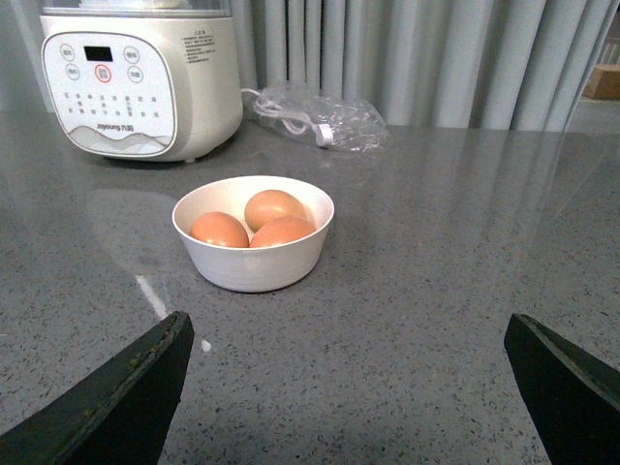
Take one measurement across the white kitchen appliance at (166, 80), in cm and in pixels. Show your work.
Physical size: about 22.1 cm
Edge pixels: (46, 80), (238, 80)
Size in pixels = 238 - 46 = 192 px
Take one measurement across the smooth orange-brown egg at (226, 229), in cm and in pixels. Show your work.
Physical size: about 3.8 cm
Edge pixels: (193, 224), (246, 233)
Size in pixels = sqrt((246 - 193)^2 + (233 - 224)^2) = 54 px
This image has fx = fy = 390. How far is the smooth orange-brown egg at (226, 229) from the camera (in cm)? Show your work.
Distance from the camera = focal length * physical size / size in pixels = 390 * 3.8 / 54 = 27.4 cm
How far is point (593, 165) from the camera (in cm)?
52.3
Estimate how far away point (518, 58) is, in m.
0.618
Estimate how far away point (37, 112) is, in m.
0.705
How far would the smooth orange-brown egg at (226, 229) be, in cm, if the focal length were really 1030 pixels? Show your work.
Distance from the camera = focal length * physical size / size in pixels = 1030 * 3.8 / 54 = 72.5 cm
